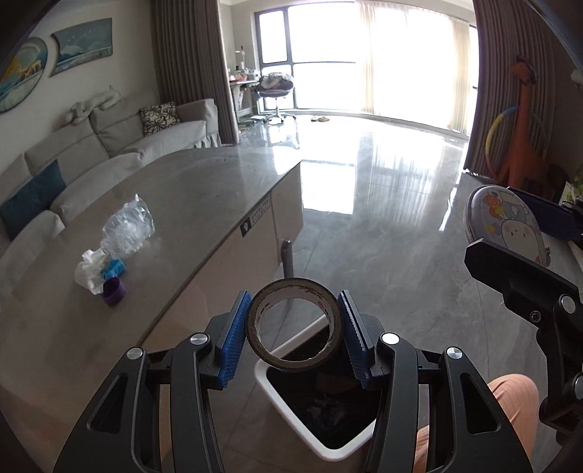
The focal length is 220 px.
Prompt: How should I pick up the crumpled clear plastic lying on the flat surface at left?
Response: Pinch a fold of it gently and lift slowly, since it looks light and flimsy.

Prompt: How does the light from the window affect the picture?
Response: The window is very bright and washed out, and its light reflects off the shiny floor.

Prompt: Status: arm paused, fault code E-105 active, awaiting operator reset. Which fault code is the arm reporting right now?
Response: The arm is reporting fault code E-105.

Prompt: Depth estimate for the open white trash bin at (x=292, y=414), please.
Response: 0.25 m

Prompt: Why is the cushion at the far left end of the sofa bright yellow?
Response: It isn't yellow; that cushion is dark blue.

